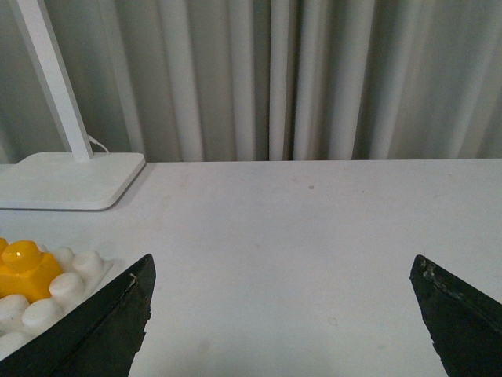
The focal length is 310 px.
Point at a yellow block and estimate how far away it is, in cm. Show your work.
Location: (28, 270)
Edges: (26, 297), (34, 243)
Size in the image = √((34 − 26)² + (297 − 243)²) = 55 px
Real size ≈ 4.8 cm
Depth = focal length × real size ÷ size in the image = 310 × 4.8 ÷ 55 = 27.1 cm
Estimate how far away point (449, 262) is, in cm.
33.9
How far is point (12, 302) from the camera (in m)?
0.275
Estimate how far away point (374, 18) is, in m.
0.494
